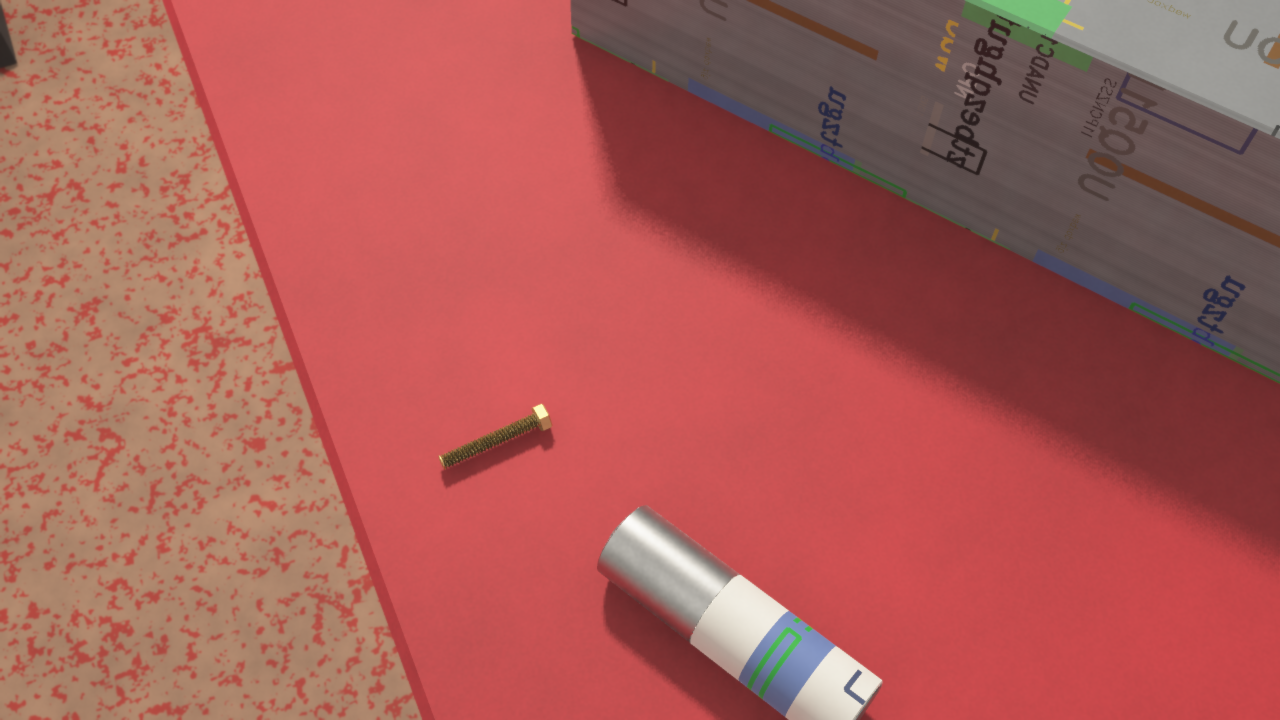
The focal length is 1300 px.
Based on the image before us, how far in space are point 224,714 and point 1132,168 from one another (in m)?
1.07

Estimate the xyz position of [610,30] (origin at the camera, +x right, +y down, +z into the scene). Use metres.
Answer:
(-0.007, -0.074, 0.292)

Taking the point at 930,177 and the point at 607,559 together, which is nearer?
the point at 607,559

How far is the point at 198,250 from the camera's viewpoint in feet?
4.62

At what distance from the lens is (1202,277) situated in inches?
9.66

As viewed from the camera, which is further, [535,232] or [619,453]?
[535,232]

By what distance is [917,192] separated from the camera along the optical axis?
0.896 feet

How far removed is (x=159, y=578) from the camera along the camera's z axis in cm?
121.0

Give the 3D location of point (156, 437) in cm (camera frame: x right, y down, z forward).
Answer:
(-47.8, 7.7, 128.7)

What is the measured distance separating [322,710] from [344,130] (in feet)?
3.15

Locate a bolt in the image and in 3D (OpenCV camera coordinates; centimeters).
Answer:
(498, 436), at (-2.6, 1.4, 24.2)

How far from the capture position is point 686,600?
0.707 feet

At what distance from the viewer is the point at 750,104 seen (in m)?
0.28

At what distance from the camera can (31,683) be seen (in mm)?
1156

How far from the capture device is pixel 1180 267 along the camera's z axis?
24.7 cm

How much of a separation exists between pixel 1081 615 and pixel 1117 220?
0.07 metres

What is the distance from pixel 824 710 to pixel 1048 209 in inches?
4.35

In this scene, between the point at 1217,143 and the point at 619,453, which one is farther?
the point at 619,453
